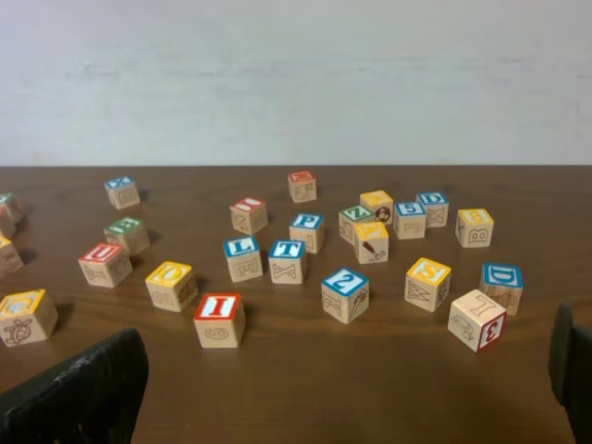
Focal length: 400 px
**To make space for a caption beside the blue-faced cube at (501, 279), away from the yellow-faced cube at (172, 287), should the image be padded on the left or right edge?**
Right.

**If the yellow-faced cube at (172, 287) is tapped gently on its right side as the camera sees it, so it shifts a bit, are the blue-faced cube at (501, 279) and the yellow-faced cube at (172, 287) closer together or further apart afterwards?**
Further apart.

